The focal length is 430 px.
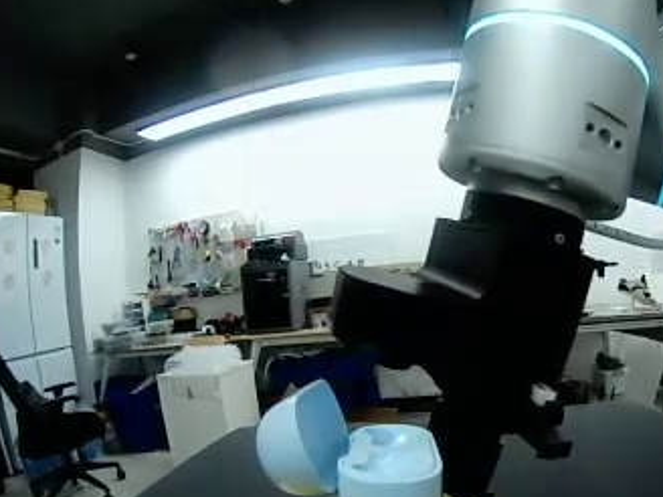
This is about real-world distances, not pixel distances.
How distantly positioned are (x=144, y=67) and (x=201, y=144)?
3.152ft

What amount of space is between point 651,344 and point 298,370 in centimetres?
228.1

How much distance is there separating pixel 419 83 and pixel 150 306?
2.92m

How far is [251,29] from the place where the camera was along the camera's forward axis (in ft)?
10.44

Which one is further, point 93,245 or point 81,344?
point 93,245

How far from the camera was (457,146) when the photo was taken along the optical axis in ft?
0.60

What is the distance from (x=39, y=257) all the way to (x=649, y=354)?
4439 millimetres

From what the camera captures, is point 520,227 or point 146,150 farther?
point 146,150

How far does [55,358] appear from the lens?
9.379ft

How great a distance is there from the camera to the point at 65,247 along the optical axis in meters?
3.25

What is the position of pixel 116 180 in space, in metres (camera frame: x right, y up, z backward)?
(-2.117, 0.753, -3.807)

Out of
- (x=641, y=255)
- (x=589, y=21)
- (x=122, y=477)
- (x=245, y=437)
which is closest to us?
(x=589, y=21)

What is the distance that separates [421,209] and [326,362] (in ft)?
4.32

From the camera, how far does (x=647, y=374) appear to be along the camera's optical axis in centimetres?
205.0

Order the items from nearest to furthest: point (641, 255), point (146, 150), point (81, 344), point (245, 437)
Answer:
point (245, 437) → point (641, 255) → point (81, 344) → point (146, 150)

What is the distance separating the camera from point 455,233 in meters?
0.20

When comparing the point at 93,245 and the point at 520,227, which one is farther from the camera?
the point at 93,245

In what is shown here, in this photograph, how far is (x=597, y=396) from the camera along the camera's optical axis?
90.06 inches

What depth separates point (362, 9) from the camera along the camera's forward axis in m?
2.97

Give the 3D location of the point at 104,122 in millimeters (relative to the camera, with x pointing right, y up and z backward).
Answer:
(-2126, 1268, -3475)

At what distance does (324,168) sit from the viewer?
3371 millimetres

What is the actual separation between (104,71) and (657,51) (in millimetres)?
4343

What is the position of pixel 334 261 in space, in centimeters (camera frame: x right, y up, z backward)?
(2.3, -9.8, -321.2)
